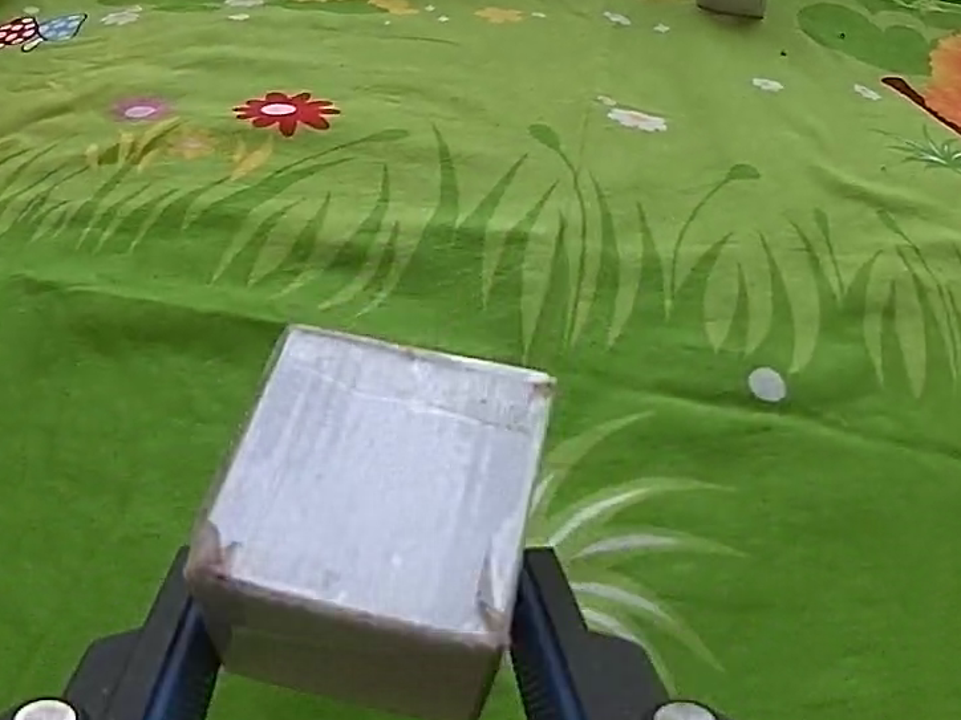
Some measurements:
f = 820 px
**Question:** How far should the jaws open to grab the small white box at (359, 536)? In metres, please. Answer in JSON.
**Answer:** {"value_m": 0.04}

